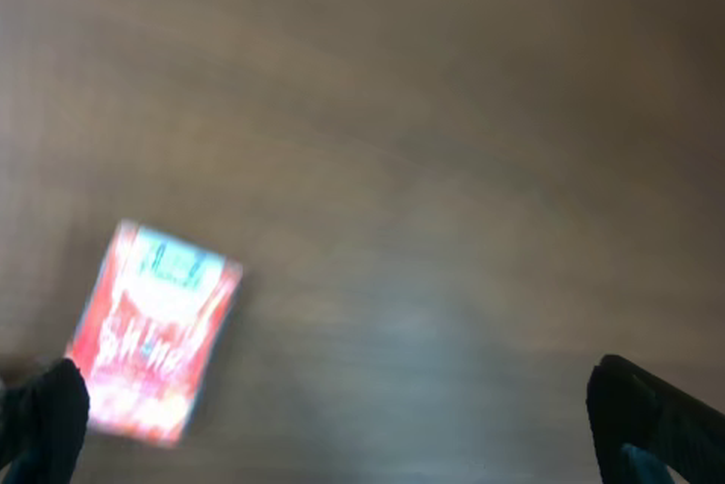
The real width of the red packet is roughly 5 centimeters.
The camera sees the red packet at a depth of 20 centimeters.
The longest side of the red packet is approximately 8 centimeters.
